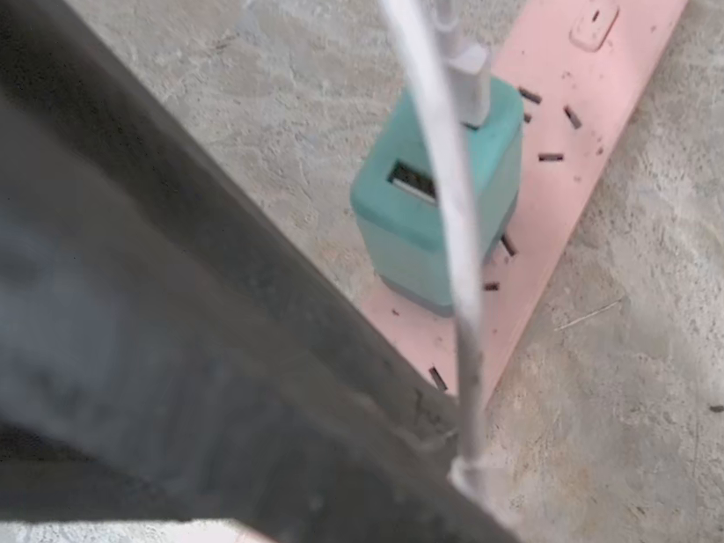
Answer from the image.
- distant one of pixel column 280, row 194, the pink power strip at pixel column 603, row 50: pixel column 280, row 194
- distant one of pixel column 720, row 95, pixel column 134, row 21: pixel column 134, row 21
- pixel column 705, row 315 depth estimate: 18.3 centimeters
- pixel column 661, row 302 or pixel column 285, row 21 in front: pixel column 661, row 302
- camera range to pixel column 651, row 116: 21.0 centimeters
